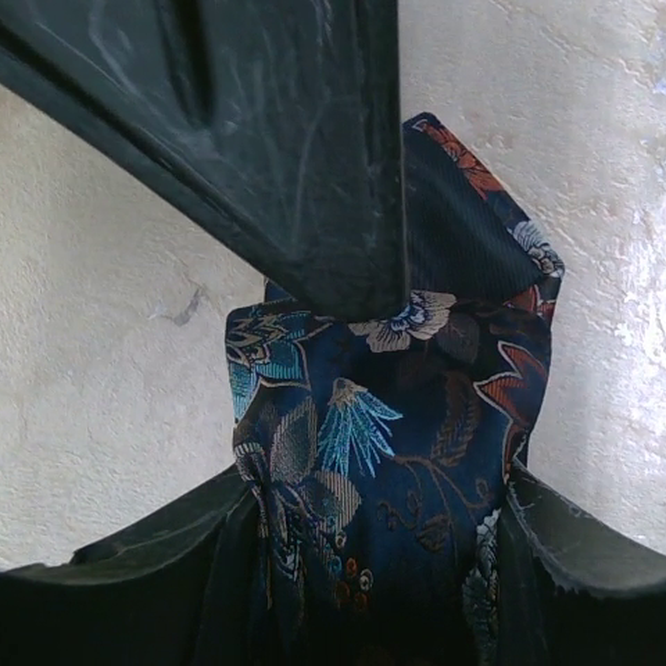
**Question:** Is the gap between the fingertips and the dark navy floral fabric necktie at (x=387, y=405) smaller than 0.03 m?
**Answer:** Nope.

